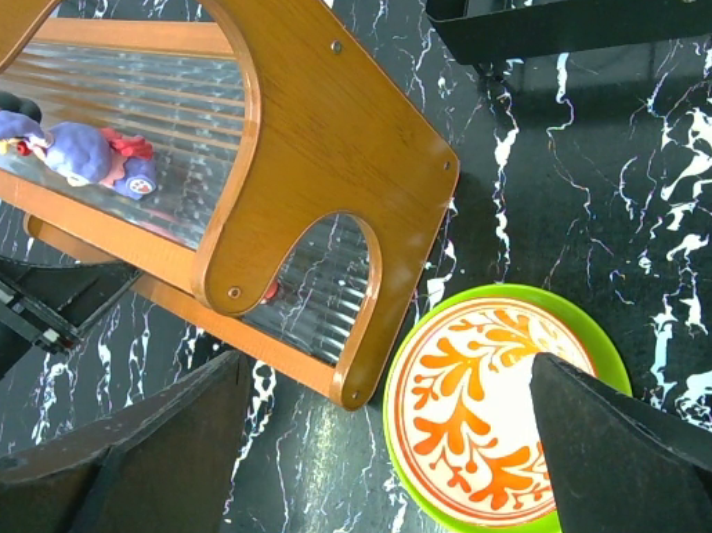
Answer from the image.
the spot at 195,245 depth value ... 0.28 m
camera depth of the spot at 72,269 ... 0.45 m
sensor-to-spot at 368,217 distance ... 0.32 m
